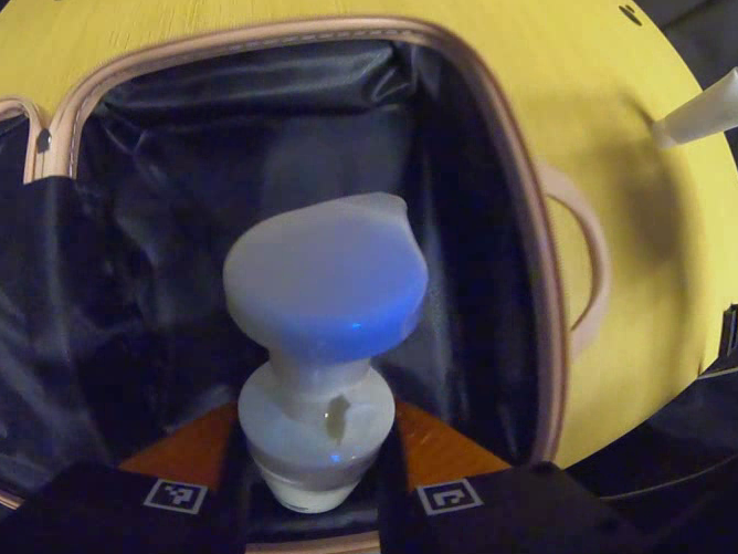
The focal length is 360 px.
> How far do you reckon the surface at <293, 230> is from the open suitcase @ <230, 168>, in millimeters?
141 millimetres
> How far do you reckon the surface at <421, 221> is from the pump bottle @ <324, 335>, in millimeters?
158 millimetres
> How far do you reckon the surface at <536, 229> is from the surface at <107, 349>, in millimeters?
209 millimetres
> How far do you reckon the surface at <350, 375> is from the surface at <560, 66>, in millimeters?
377 millimetres
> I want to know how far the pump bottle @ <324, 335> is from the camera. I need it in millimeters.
67 millimetres
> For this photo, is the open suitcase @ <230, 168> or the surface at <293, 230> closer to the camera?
the surface at <293, 230>
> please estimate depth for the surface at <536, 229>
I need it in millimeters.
149 millimetres
